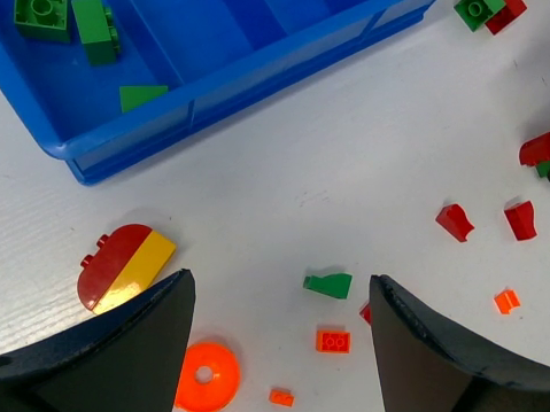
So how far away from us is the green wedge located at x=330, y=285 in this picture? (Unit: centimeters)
about 34.0 cm
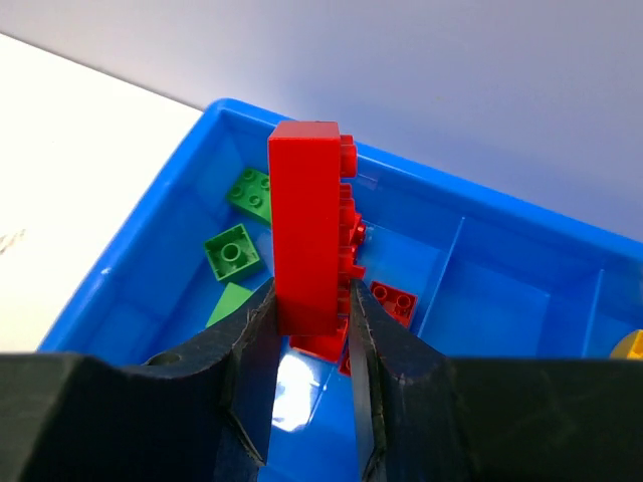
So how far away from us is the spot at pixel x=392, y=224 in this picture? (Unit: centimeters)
about 28.7 cm
